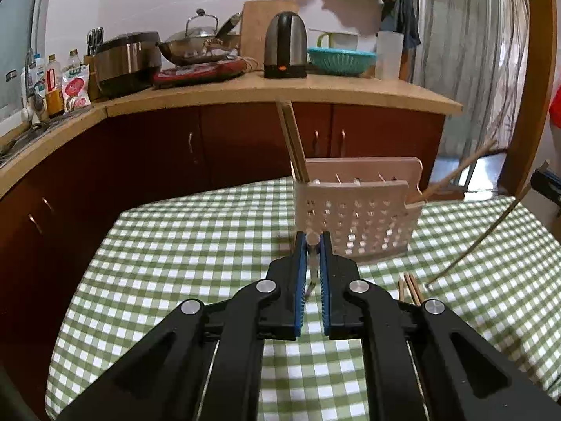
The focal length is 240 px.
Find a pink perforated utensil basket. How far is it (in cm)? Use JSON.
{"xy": [356, 200], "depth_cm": 27.7}
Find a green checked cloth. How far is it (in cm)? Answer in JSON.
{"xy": [206, 246], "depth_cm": 35.6}
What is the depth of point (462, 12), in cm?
113.0
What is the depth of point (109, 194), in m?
0.59
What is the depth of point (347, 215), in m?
0.29
